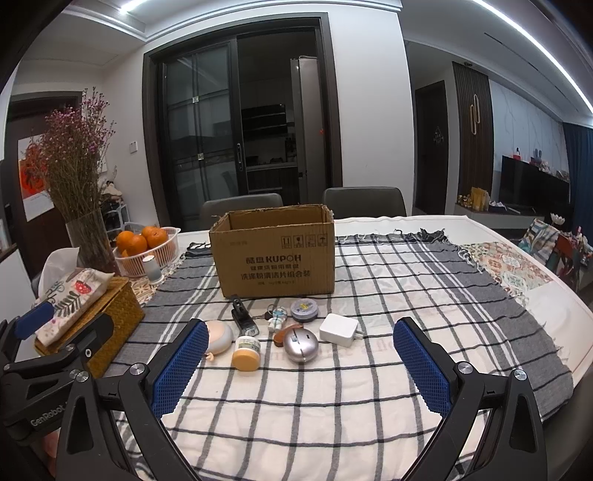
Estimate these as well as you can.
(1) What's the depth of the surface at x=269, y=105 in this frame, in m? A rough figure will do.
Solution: 3.03
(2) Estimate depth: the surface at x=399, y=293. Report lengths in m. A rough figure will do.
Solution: 0.44
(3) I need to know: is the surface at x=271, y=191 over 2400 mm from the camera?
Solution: Yes
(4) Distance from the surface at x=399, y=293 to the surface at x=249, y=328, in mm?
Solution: 302
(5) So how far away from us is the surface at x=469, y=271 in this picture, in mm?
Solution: 472
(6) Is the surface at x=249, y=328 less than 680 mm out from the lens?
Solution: Yes
